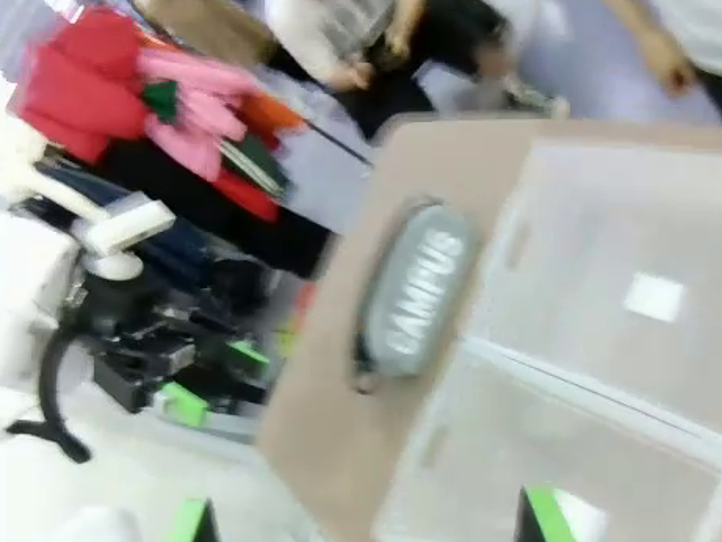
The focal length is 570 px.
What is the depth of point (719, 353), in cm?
39.5
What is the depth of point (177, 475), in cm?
182.3
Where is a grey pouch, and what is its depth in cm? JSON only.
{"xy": [425, 265], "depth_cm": 65.0}
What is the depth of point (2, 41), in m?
3.734
